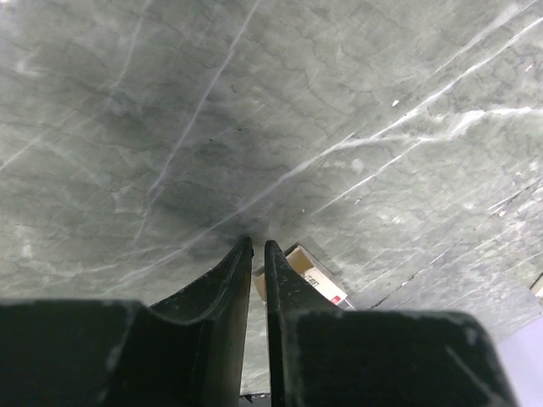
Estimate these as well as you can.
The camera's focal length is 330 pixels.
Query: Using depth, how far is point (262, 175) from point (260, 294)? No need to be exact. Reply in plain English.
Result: About 54 millimeters.
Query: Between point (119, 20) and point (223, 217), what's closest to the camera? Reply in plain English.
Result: That would be point (119, 20).
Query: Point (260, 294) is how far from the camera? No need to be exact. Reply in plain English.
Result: It's roughly 85 millimeters from the lens.
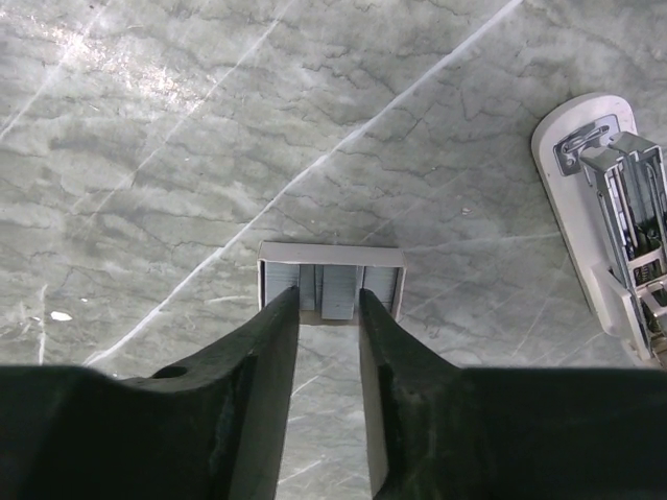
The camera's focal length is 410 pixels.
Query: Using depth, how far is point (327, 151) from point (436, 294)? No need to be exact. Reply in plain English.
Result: About 76 millimeters.
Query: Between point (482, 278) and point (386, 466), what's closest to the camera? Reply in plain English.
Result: That would be point (386, 466).
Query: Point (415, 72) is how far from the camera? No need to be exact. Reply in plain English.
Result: It's roughly 125 millimeters from the lens.
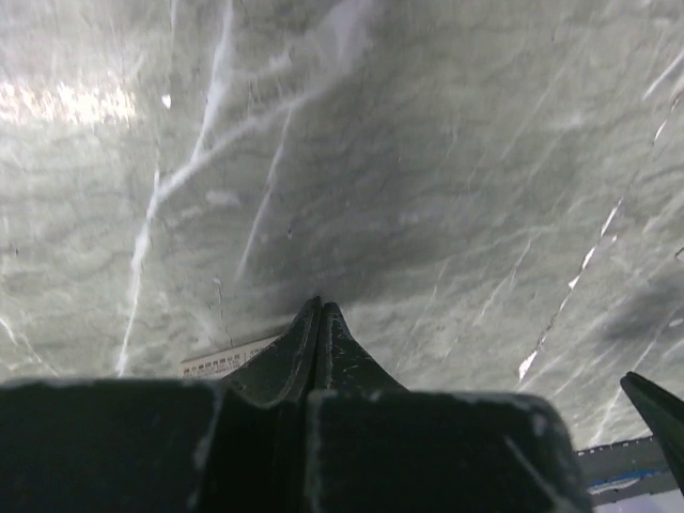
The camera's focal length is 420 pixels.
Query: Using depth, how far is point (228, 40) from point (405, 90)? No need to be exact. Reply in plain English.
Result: About 47 millimeters.
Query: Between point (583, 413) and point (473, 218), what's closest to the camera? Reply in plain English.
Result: That would be point (473, 218).
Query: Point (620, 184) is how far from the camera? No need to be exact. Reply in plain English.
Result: It's roughly 152 millimeters from the lens.
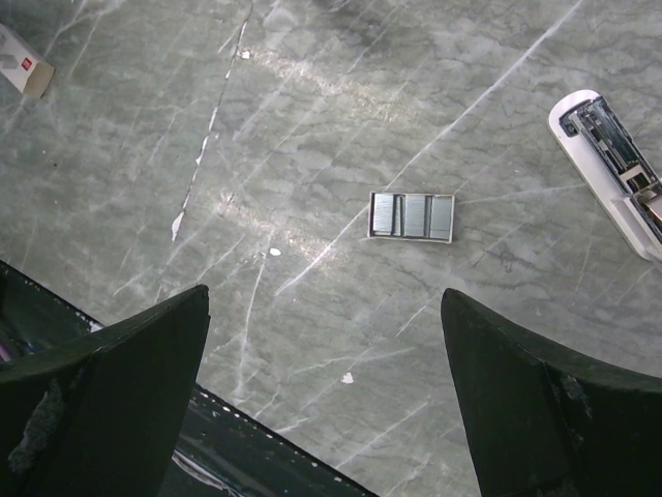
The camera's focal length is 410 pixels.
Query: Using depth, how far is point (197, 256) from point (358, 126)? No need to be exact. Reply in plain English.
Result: About 160 millimeters.
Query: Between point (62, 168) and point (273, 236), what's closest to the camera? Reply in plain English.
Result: That would be point (273, 236).
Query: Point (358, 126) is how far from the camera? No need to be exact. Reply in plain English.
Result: It's roughly 273 millimeters from the lens.
